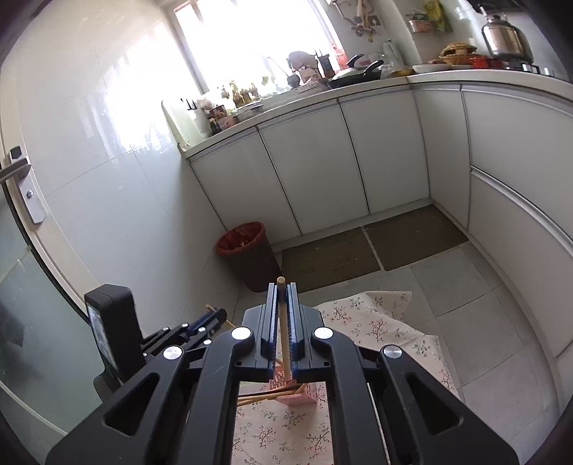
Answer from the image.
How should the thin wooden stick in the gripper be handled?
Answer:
It should be gripped firmly enough to prevent slipping, but gently enough to avoid snapping it.
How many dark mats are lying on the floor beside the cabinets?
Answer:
Two mats.
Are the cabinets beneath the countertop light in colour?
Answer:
Yes, the cabinets beneath the countertop are light in colour.
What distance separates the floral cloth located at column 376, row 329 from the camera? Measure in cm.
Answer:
45.5
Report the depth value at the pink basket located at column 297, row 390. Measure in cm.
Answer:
33.4
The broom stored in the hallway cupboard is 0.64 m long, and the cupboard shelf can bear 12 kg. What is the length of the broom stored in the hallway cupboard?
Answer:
The broom stored in the hallway cupboard is 0.64 m long.
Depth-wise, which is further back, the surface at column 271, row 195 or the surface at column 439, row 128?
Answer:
surface at column 271, row 195
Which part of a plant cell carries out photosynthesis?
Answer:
The chloroplast.
